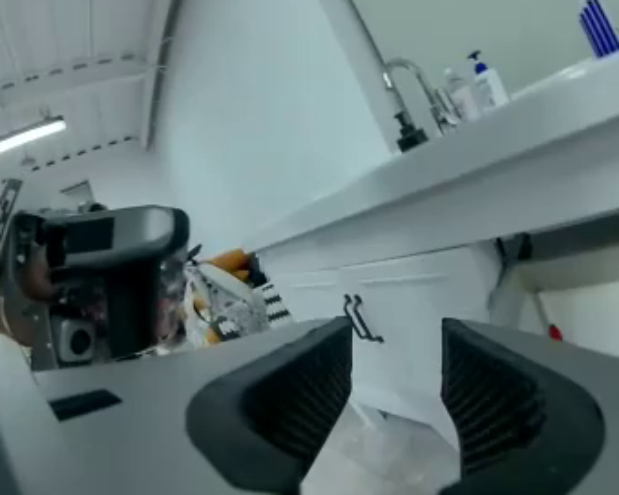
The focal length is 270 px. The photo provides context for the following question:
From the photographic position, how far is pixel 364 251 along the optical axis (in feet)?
1.526

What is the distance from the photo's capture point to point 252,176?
169.8cm

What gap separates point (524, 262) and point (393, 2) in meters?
1.007

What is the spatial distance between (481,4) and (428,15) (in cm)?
19.4

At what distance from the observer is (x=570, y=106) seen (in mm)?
129

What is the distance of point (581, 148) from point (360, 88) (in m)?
0.818

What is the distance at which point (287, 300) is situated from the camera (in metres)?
0.851

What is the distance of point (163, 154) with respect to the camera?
345.0cm

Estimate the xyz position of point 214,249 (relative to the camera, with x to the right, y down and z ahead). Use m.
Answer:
(-1.033, 0.036, 3.144)

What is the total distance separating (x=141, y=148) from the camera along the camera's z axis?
3902mm

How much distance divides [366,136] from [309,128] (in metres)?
0.306

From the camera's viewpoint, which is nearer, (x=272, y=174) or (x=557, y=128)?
(x=557, y=128)

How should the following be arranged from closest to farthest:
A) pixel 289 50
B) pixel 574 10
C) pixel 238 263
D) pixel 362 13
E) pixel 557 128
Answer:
pixel 557 128, pixel 574 10, pixel 362 13, pixel 289 50, pixel 238 263

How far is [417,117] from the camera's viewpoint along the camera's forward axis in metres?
0.901

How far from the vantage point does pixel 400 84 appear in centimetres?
88.3

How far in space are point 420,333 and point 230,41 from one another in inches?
64.63

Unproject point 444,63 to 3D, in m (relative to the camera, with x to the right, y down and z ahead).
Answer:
(0.426, -0.618, 0.714)

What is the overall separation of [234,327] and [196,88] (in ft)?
5.629

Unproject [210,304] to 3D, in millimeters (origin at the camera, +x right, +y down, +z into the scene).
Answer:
(-509, 294, 1493)

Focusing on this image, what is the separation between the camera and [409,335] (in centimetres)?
49.6

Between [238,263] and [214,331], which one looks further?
[238,263]

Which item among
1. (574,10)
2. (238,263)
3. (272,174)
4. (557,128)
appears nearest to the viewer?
(557,128)

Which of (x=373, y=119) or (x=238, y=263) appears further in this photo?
(x=238, y=263)
